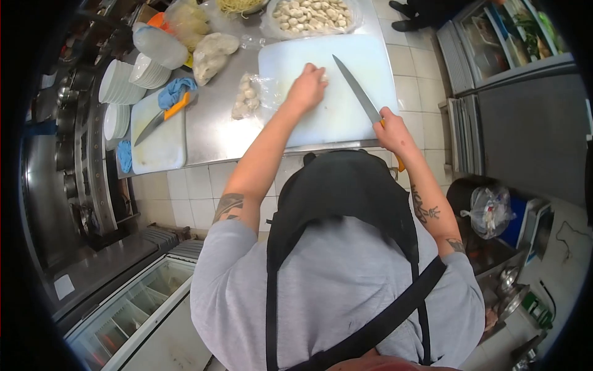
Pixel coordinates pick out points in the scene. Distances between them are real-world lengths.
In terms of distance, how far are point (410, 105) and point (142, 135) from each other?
5.412 feet

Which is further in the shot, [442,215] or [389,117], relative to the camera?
[389,117]

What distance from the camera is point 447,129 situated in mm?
1088

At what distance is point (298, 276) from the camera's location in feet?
0.583

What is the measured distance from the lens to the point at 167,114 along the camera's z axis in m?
0.510

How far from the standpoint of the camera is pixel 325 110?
49.4 centimetres

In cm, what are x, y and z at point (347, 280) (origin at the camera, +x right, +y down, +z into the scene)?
(3.8, 9.9, 17.2)

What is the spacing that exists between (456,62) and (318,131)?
1.222 meters

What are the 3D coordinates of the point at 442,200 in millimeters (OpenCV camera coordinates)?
(288, 38, 340)

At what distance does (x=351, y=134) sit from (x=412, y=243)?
0.360m

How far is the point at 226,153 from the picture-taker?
57.2cm

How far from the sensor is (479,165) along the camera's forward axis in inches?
32.20

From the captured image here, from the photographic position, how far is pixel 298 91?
394 mm

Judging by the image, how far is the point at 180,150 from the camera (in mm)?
545

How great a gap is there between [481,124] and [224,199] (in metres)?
1.276

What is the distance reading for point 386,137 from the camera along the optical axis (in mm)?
390

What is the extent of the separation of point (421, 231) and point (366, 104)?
359 mm

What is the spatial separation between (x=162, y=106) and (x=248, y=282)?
68.1 cm

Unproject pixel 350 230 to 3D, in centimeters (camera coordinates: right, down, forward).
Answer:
(5.1, 6.0, 23.4)
